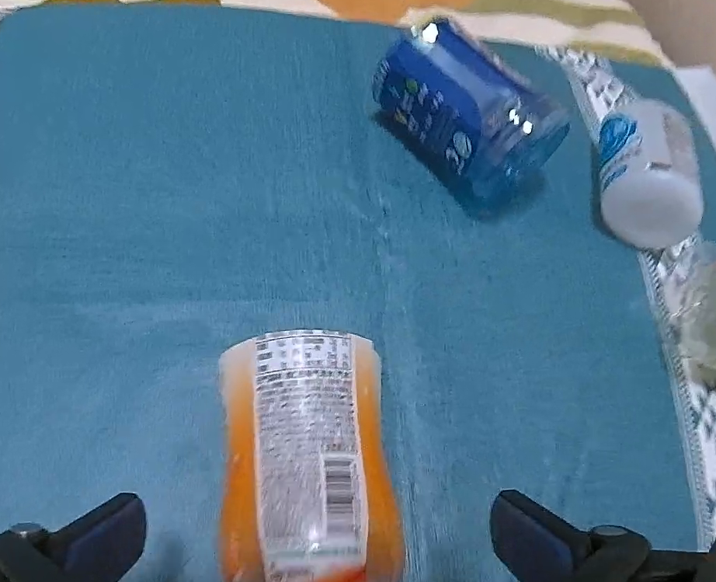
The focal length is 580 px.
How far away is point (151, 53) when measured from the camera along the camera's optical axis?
296 millimetres

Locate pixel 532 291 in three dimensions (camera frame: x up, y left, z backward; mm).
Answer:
(1, -86, -277)

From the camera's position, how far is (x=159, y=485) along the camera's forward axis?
0.636 ft

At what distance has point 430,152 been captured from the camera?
284 millimetres

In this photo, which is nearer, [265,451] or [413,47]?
[265,451]

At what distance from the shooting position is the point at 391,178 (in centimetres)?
28.8

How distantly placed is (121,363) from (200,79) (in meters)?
0.17

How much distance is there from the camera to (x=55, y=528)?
176mm

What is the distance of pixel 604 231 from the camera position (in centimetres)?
31.0

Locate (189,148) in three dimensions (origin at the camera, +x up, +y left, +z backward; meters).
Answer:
(0.071, 0.080, -0.269)

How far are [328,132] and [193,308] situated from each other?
0.12 m

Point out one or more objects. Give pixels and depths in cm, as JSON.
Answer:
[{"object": "teal cloth", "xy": [191, 231], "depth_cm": 24.8}, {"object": "orange cup", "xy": [306, 465], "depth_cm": 15.2}]

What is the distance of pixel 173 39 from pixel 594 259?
267 mm

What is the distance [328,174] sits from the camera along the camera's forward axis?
28.0cm

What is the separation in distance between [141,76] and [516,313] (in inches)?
9.06

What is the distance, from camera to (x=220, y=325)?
23.0cm

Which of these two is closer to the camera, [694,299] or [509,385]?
[509,385]
